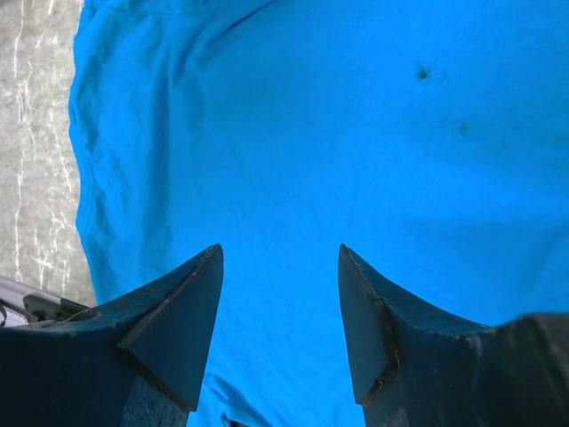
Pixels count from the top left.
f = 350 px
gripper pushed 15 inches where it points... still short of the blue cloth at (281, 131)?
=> No.
